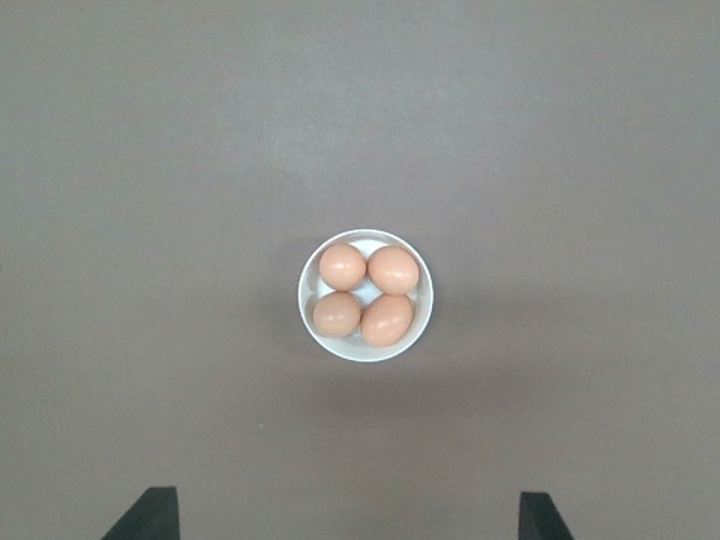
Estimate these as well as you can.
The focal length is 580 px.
Estimate depth: pixel <342, 41>. In mm, please.
Depth: 530 millimetres.

How far is pixel <219, 12> from where the picture was taken in mm?
Looks like 532 millimetres.

Determine whether pixel <56, 8> is positioned at a distance of less than 300 millimetres from the camera.
No

390 millimetres — is pixel <17, 98> closer than that to the camera?
No

Estimate how far from the lens pixel <395, 518> is. In mm, please.
I'd say 590 millimetres.

Between pixel <395, 518> and pixel <213, 296>, what's the distance in mm?
Straight line: 293 millimetres.

Roughly how far is pixel <542, 324> from pixel <342, 41> in the actual scene in mm?
324 millimetres or so.

Let me know the depth of pixel <213, 296>. In mm, please.
The camera is 567 millimetres from pixel <213, 296>.

